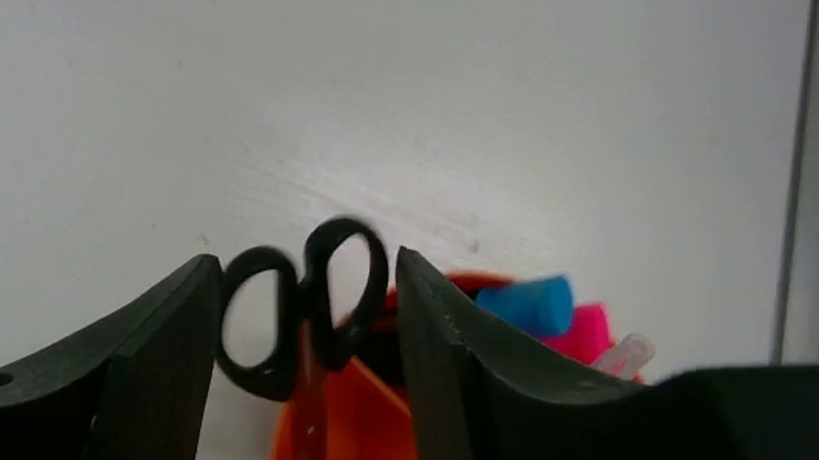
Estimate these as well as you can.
Operator: What's the left-right separation from the fingertips to the blue-capped marker, in centimeters? Roughly is fine. Don't use digits.
Robot: right eight centimetres
